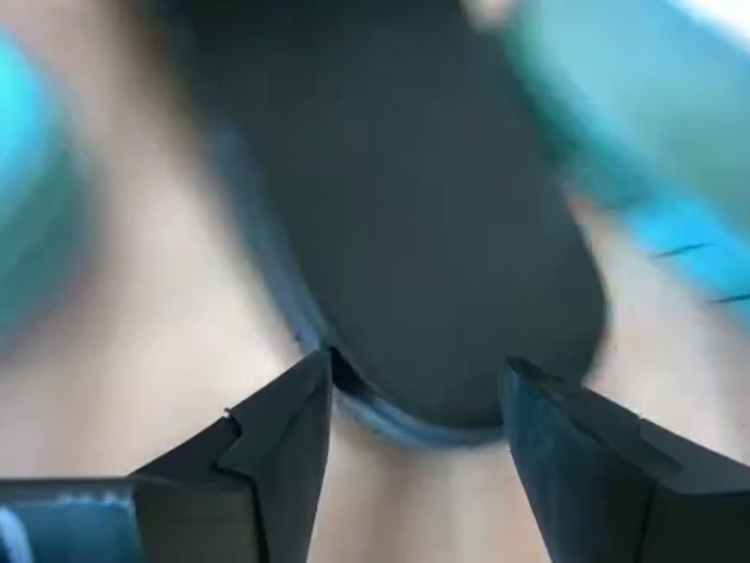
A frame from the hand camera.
jaw tips to the black slide at <427, 265> forward along the gripper's axis: 0.020 m
Image vertical correction to aim the gripper at the black slide at <427, 265>: up
left/right shift for the black slide at <427, 265>: 0.003 m right
